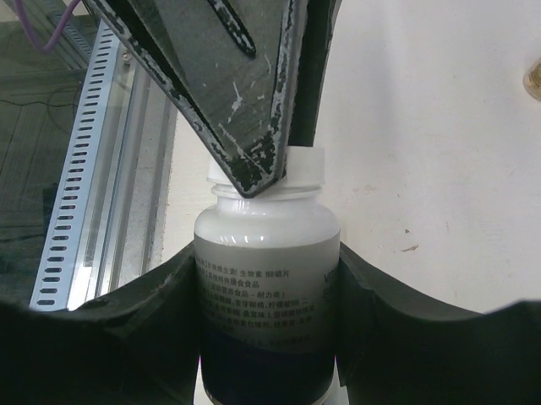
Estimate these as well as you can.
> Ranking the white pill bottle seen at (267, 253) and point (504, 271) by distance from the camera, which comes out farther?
That would be point (504, 271).
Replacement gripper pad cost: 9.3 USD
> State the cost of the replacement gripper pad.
The replacement gripper pad costs 9.3 USD.
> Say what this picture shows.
A white-capped bottle with a printed label is held between dark gripper fingers above a pale surface.
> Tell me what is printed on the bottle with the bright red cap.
The bottle's cap is white, not red, and its label has lines of small Chinese text.
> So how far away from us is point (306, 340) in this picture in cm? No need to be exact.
I'd estimate 10 cm.
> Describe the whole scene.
A gripper with black fingers holds a white and dark-coloured bottle in the centre of the view, with a scuffed dark angular part reaching down over its cap. Behind it is a whitish, slightly marked surface. On the left are a slotted metal strip, a darker area and a bit of purple cable.
